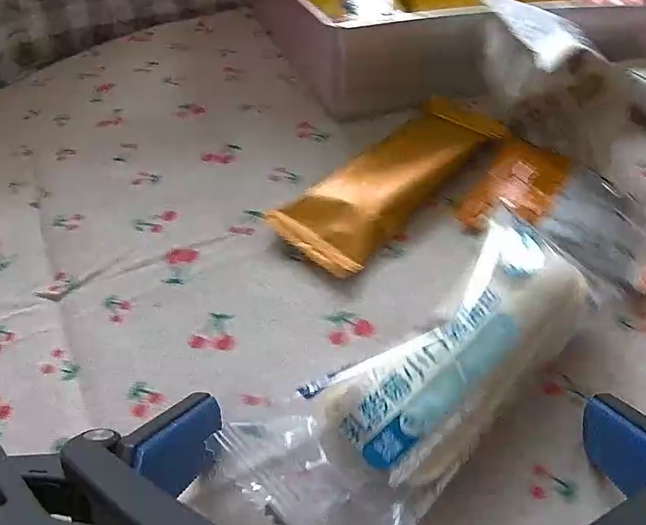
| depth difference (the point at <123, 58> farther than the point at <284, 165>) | 8.6 cm. |
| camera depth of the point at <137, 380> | 16.8 cm. |
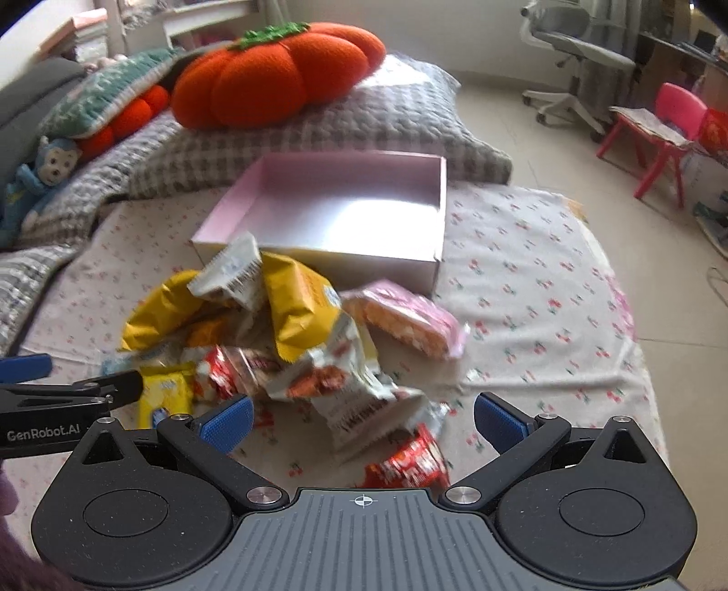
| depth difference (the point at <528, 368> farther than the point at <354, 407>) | 5.9 cm. |
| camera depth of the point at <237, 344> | 29.4 cm. |
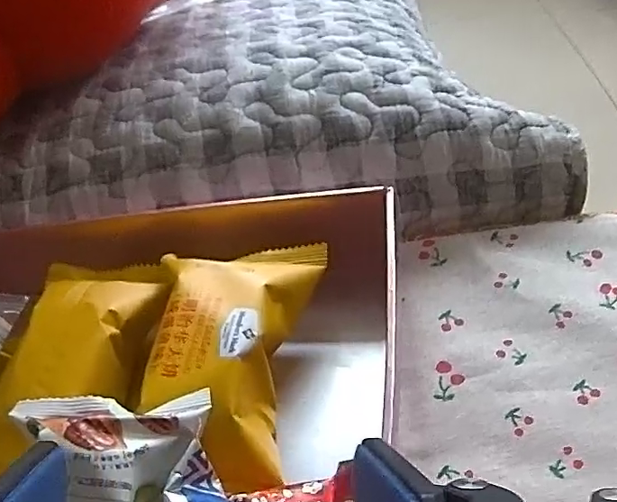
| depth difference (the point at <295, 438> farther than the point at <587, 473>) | 3.8 cm. |
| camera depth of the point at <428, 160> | 33.0 cm. |
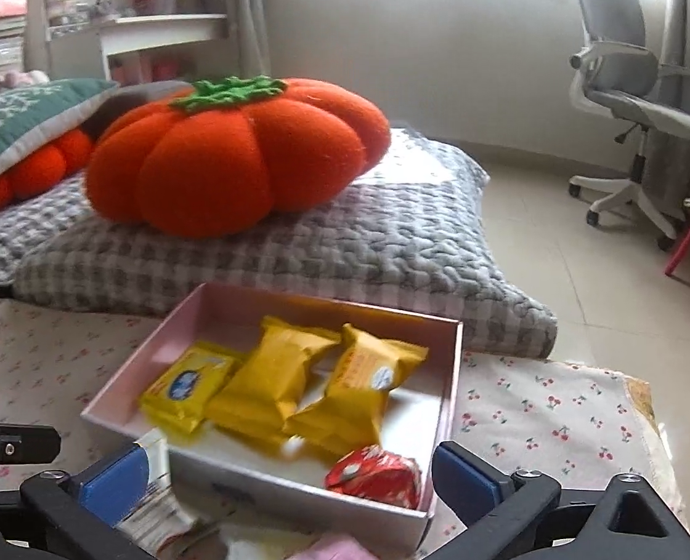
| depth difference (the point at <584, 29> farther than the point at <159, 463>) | 113.9 cm. |
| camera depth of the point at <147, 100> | 81.4 cm. |
